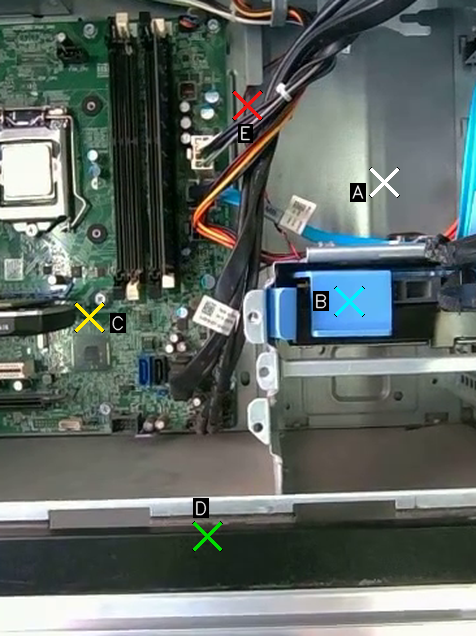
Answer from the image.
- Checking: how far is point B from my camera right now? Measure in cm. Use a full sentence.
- The camera is separated from point B by 16.4 cm.
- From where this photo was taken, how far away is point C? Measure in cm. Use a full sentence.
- In camera coordinates, point C has a depth of 31.1 cm.
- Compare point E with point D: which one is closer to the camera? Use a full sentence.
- Between point E and point D, the lens is nearest to point D.
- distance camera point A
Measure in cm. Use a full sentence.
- The camera's distance to point A comes out to 31.5 cm.
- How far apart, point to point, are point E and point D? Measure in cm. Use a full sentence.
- The distance separating point E and point D is roughly 24.5 cm.
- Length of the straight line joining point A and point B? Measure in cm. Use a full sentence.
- The straight-line distance between point A and point B is 17.9 cm.
